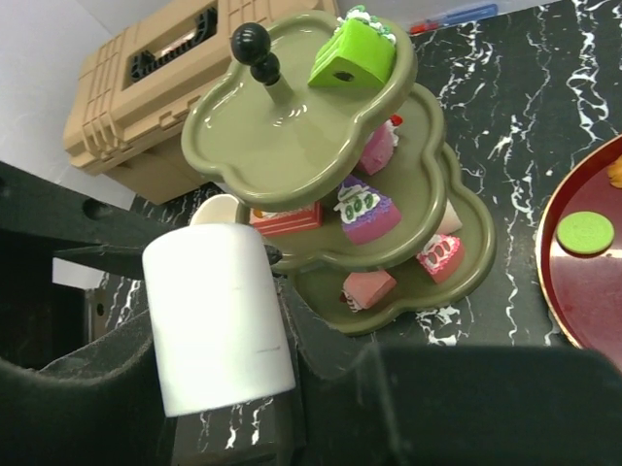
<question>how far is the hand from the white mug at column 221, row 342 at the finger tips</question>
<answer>66 mm</answer>
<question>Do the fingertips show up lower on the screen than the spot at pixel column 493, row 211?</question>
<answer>yes</answer>
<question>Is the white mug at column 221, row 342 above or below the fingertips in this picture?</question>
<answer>below</answer>
